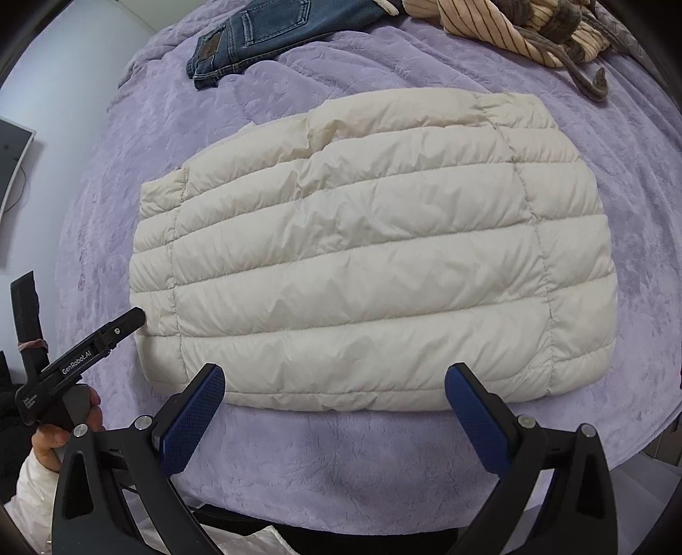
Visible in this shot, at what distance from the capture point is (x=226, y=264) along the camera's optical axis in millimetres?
188

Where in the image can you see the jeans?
[260,33]

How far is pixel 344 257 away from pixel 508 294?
105 mm

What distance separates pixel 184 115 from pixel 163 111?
118 millimetres

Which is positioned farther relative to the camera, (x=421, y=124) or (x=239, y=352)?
(x=239, y=352)

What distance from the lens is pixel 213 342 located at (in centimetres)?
19.4

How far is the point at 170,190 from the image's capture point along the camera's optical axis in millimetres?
213

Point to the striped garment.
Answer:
(511, 33)

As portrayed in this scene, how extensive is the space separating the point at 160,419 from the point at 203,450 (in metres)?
0.217

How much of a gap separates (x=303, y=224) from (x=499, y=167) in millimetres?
135

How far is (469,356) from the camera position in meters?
0.133

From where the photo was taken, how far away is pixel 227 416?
0.215 metres

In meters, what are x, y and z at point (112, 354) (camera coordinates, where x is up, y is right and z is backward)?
(-0.097, -0.341, -0.286)

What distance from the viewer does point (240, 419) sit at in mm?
211

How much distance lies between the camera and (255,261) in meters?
0.179

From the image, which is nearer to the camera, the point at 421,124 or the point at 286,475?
the point at 421,124

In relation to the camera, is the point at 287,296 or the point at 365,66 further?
the point at 365,66

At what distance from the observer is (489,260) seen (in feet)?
0.427

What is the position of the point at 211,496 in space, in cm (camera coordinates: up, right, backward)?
(-21.9, -13.2, -19.2)
